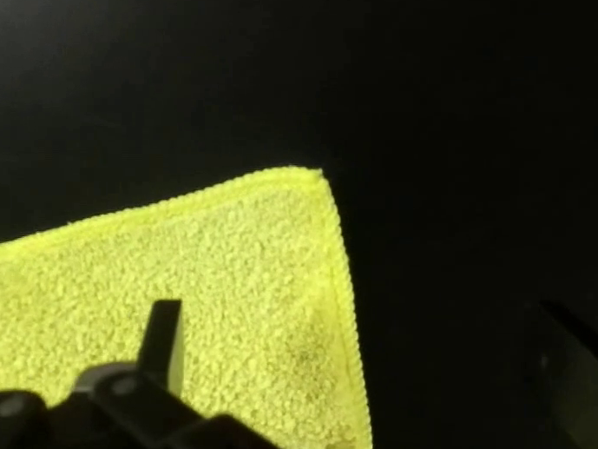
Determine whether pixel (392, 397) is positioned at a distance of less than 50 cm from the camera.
Yes
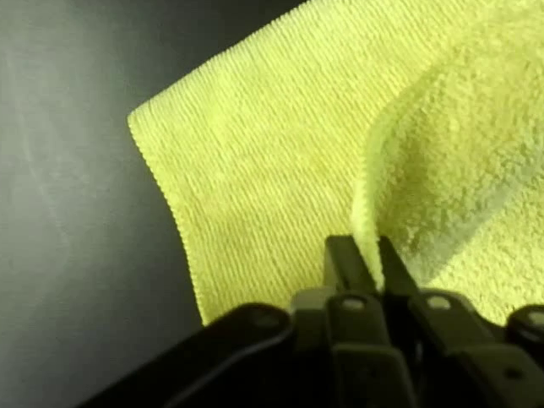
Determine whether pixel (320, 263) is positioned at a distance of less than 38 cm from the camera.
Yes
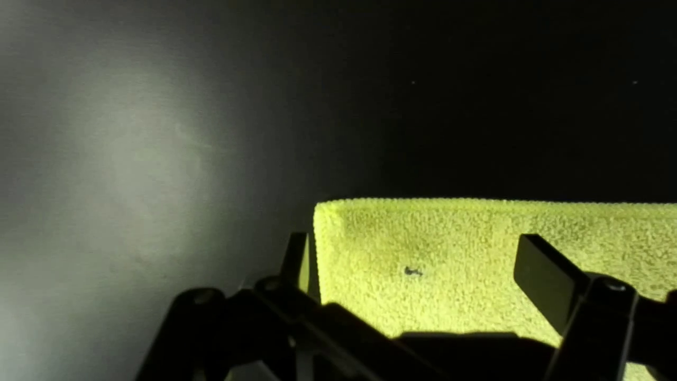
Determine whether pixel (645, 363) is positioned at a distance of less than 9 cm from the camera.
No
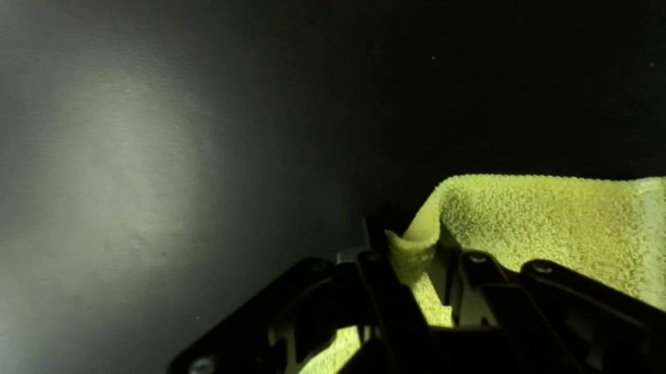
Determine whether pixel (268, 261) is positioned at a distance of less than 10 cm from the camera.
No
